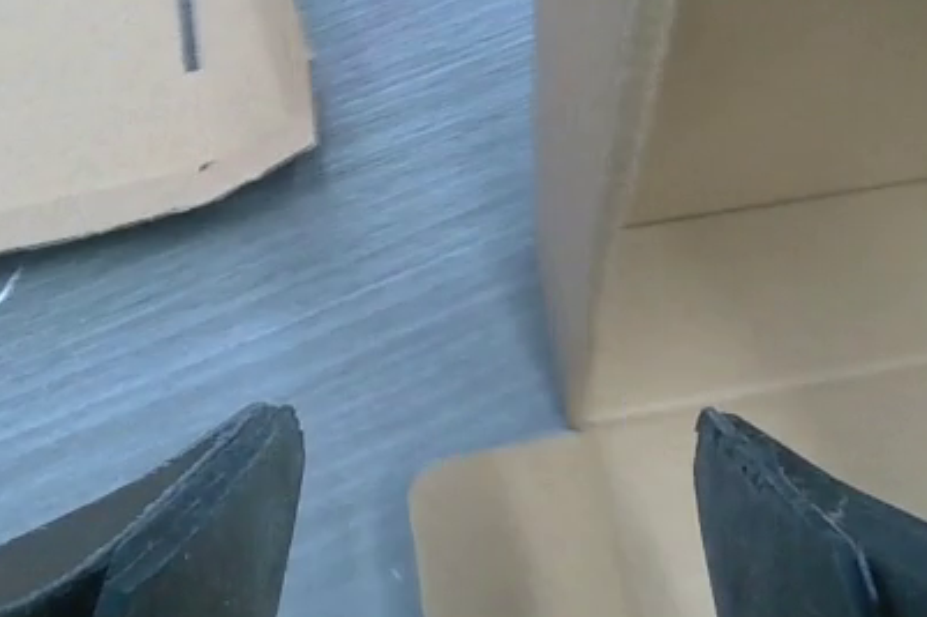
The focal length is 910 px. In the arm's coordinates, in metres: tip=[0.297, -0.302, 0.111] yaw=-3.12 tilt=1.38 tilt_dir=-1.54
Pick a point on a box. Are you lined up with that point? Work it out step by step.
Box: at (886, 227)
Where the gripper would land if lowered straight down: (505, 570)
Offset right in the image ~ 0.115 m
Offset up in the image ~ 0.101 m
Image right, in the arm's axes = (cos(yaw), sin(yaw)) = (cos(-3.12), sin(-3.12)) = (-1.000, -0.022)
Image up, in the arm's axes = (-sin(yaw), cos(yaw)) = (0.022, -1.000)
Move = offset right * image right + offset up * image up = 0.115 * (-1.000, -0.022) + 0.101 * (0.022, -1.000) = (-0.113, -0.104) m
Goal = tip + move = (0.297, -0.302) + (-0.113, -0.104) = (0.184, -0.406) m
Distance to move = sqrt((-0.113)**2 + (-0.104)**2) = 0.154 m
Lined up (within 0.02 m)? 0.154 >= 0.02, so no
